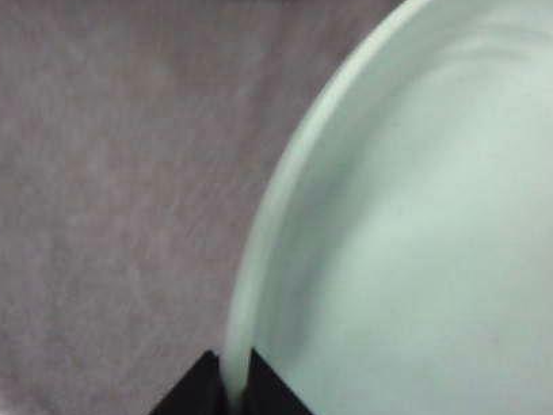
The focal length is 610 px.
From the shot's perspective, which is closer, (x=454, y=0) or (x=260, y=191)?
(x=454, y=0)

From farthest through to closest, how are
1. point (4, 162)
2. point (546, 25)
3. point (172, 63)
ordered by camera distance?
1. point (172, 63)
2. point (4, 162)
3. point (546, 25)

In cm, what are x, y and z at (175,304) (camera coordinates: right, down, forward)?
(-4.9, 4.7, 29.3)

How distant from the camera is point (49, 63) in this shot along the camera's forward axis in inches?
12.04

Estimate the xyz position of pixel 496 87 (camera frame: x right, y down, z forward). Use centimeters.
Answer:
(5.6, -3.0, 16.3)

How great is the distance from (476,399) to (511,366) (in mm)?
14

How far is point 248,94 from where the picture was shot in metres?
0.319

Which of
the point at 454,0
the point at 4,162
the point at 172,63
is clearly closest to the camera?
the point at 454,0

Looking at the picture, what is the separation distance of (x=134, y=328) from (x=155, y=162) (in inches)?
3.26

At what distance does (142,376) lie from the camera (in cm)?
28.5

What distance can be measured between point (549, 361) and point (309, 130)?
11.0 cm

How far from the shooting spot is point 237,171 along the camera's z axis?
1.014ft

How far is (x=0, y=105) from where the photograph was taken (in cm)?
29.8

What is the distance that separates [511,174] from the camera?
0.171 m

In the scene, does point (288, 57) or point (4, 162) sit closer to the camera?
point (4, 162)

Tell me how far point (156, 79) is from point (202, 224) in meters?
0.079

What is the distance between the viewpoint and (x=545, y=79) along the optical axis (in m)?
0.168

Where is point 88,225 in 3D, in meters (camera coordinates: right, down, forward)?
(-0.092, 0.009, 0.293)

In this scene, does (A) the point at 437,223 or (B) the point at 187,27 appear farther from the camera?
(B) the point at 187,27

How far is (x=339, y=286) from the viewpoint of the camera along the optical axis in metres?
0.153

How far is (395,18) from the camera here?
5.20 inches

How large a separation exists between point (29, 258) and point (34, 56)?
10.3 cm

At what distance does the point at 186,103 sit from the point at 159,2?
2.26 inches
